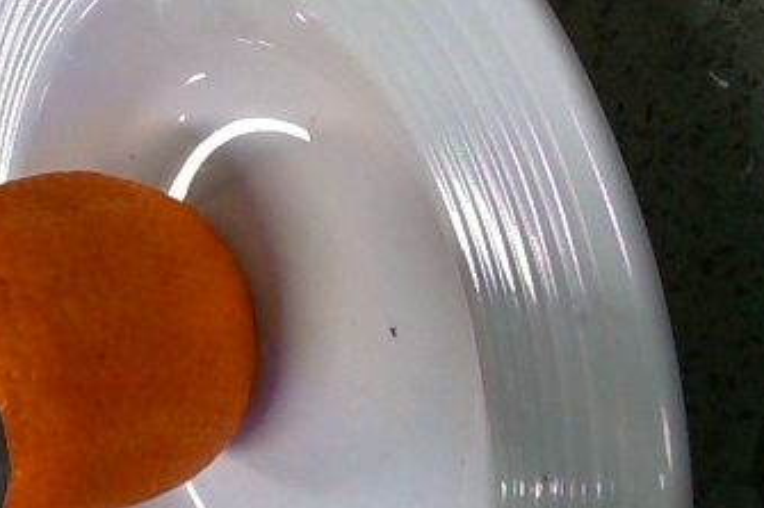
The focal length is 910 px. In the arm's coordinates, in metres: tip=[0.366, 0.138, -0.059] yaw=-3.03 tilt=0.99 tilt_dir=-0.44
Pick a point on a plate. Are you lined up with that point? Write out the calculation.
Plate: pixel (470, 194)
Spot straight below the gripper: (496, 400)
Gap right in the picture ≈ -0.004 m
Gap up in the picture ≈ 0.026 m
Picture right, in the arm's axes = (cos(yaw), sin(yaw)) = (cos(-3.03), sin(-3.03)) = (-0.994, -0.111)
Picture up, in the arm's axes = (-sin(yaw), cos(yaw)) = (0.111, -0.994)
Move = gap right · picture right + gap up · picture up = -0.004 · (-0.994, -0.111) + 0.026 · (0.111, -0.994) = (0.007, -0.025) m
Goal = tip + move = (0.366, 0.138) + (0.007, -0.025) = (0.373, 0.113) m
Distance to move = √(0.007² + (-0.025)²) = 0.026 m
Lined up (within 0.02 m)? 0.026 ≥ 0.02, so no
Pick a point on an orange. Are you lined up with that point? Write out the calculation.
Orange: pixel (71, 356)
Spot straight below the gripper: (496, 400)
Gap right in the picture ≈ -0.073 m
Gap up in the picture ≈ -0.005 m (measured in the arm's xy plane; from this camera angle, the point appears above the landing spot)
Picture right, in the arm's axes = (cos(yaw), sin(yaw)) = (cos(-3.03), sin(-3.03)) = (-0.994, -0.111)
Picture up, in the arm's axes = (-sin(yaw), cos(yaw)) = (0.111, -0.994)
Move = gap right · picture right + gap up · picture up = -0.073 · (-0.994, -0.111) + (-0.005) · (0.111, -0.994) = (0.072, 0.013) m
Goal = tip + move = (0.366, 0.138) + (0.072, 0.013) = (0.438, 0.151) m
Distance to move = √(0.072² + 0.013²) = 0.073 m
Lined up (within 0.02 m)? 0.073 ≥ 0.02, so no
